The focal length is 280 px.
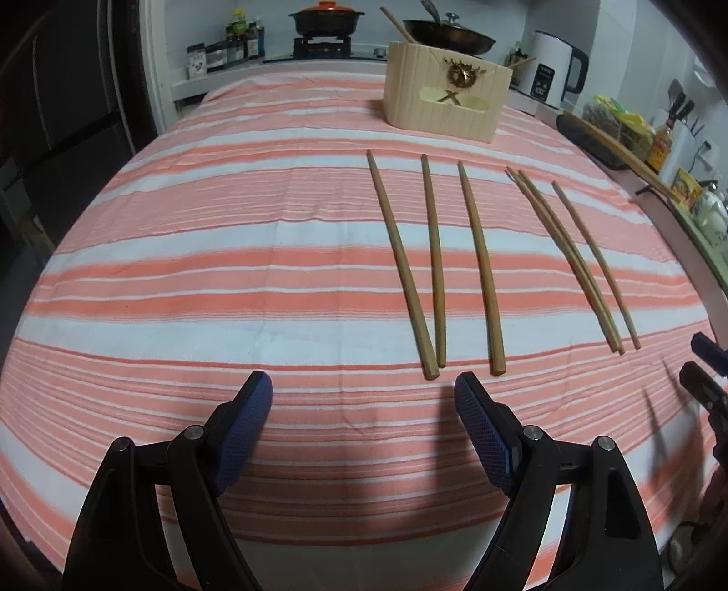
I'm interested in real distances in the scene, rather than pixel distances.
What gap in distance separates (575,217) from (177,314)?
0.37 m

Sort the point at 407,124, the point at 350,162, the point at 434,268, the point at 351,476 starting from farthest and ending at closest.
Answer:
1. the point at 407,124
2. the point at 350,162
3. the point at 434,268
4. the point at 351,476

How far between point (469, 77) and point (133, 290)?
0.41 metres

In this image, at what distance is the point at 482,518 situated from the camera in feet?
0.28

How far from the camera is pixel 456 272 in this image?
0.551 ft

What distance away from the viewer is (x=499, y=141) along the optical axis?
1.121ft

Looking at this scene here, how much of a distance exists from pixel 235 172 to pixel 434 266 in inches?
7.95

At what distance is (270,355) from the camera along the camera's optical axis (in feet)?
0.42

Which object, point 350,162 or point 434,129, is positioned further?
point 434,129

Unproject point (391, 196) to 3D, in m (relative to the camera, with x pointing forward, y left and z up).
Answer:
(0.213, -0.024, 0.083)

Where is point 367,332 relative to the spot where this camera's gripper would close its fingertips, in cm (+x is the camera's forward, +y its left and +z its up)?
(0.8, -0.3, 1.9)

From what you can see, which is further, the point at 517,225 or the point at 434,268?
the point at 517,225

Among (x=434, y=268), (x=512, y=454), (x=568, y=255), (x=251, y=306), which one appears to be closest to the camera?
(x=512, y=454)

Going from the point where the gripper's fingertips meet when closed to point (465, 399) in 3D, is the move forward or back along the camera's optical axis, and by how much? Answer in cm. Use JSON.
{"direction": "back", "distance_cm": 3.1}

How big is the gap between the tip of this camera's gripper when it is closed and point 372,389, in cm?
1.2

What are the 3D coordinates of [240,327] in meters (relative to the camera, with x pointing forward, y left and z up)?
(0.135, 0.062, -0.014)

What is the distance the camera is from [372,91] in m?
0.46

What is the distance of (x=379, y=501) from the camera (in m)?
0.09

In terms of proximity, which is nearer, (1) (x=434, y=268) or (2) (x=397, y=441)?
(2) (x=397, y=441)

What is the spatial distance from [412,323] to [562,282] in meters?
0.13

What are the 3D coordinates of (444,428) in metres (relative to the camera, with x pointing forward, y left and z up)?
(0.111, -0.037, -0.057)

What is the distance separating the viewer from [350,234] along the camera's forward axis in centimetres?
18.1

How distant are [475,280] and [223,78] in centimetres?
76.0

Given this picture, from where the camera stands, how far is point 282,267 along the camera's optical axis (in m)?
0.16

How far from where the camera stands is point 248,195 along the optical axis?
8.07 inches

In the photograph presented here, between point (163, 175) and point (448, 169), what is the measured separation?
1.014 feet

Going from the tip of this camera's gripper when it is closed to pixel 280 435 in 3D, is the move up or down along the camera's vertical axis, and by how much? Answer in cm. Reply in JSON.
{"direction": "down", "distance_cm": 2.2}
